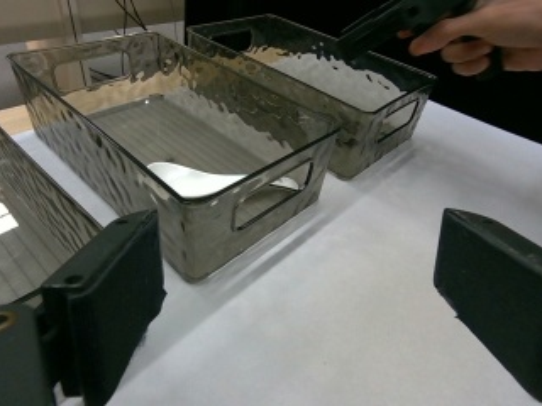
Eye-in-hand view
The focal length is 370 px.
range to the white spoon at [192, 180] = 313 mm
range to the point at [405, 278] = 283 mm
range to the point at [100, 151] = 261 mm
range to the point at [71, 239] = 231 mm
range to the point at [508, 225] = 347 mm
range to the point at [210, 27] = 458 mm
